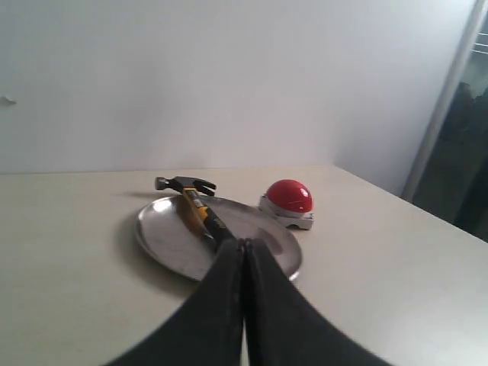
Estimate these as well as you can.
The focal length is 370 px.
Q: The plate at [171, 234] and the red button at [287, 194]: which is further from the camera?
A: the red button
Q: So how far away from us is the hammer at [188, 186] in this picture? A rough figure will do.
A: 59 cm
